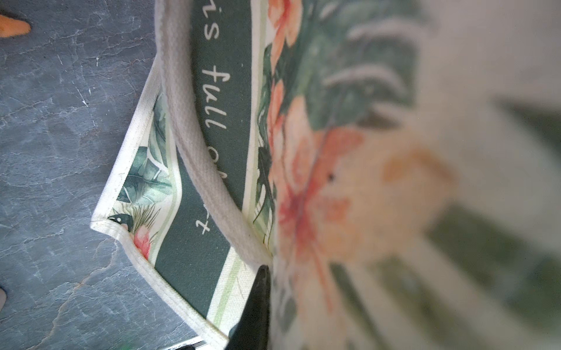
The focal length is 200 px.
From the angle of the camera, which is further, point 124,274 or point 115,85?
point 124,274

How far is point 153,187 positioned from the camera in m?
0.209

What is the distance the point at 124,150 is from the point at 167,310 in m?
0.214

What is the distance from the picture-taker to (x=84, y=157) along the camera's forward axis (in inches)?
8.52

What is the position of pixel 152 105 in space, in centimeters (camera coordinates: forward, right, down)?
(22.0, -14.2, -6.8)

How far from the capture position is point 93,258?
23.5cm

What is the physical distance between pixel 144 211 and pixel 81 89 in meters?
0.138

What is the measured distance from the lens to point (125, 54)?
0.215 meters

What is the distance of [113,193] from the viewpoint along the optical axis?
22.3 cm

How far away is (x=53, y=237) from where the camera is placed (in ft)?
0.717

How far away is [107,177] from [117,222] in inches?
1.98

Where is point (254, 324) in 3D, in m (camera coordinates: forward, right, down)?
(0.062, -0.008, 0.046)

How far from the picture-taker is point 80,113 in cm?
21.0

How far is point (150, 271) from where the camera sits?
201mm

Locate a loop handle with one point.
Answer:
[194, 145]

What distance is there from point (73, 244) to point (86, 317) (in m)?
0.092

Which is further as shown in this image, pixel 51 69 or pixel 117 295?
pixel 117 295
